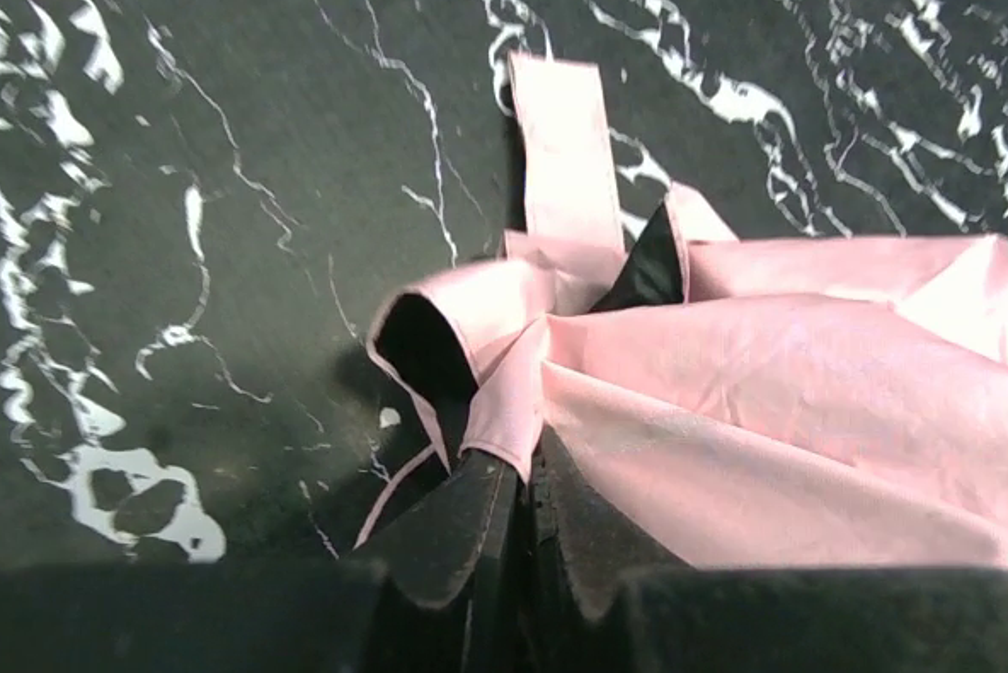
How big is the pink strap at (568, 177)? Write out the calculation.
Actual size ≈ 5.7 cm
Opposite edges: (556, 62), (576, 240)
Apparent size = √((576 − 556)² + (240 − 62)²) = 179 px
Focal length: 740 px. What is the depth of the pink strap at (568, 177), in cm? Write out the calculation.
Depth = focal length × actual size / apparent size = 740 × 5.7 / 179 = 23.6 cm
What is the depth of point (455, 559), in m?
0.078
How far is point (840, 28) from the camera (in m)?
0.267
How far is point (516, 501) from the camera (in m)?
0.099
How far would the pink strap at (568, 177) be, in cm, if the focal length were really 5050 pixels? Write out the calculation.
Depth = focal length × actual size / apparent size = 5050 × 5.7 / 179 = 160.8 cm
